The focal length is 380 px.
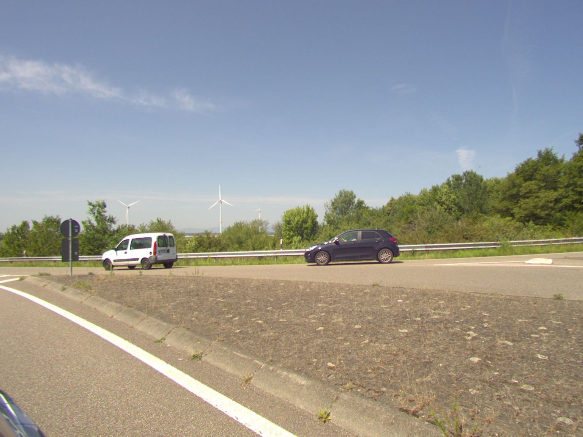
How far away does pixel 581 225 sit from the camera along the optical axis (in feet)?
74.5

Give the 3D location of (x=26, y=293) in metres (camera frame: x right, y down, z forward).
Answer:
(-6.82, 1.88, 10.12)

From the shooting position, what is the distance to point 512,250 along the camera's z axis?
18.0 meters

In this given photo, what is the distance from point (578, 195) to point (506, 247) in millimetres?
16194

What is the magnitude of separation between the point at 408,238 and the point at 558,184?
2381 cm

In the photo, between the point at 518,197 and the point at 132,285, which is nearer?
the point at 132,285

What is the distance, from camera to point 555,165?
31.5 m

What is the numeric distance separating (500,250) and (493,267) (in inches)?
324

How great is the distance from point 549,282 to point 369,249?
758 centimetres

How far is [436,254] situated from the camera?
2009 cm

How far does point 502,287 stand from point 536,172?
99.0 ft

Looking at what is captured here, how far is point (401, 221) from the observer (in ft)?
191

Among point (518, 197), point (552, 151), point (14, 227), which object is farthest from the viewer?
point (14, 227)

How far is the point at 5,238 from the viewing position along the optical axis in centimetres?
4207

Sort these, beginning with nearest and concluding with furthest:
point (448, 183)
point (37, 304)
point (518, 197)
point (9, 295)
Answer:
point (37, 304), point (9, 295), point (518, 197), point (448, 183)

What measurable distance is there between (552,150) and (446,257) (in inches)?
868

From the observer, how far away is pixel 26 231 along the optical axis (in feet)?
142

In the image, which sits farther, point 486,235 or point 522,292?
point 486,235

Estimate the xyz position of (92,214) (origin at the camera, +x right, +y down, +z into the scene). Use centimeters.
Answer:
(-1732, -32, 3393)

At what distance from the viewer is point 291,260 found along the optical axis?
20776 mm

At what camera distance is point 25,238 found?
4327 cm

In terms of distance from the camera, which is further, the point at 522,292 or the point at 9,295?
the point at 9,295

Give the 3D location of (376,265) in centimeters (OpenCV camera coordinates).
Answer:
(337, 179, 1475)
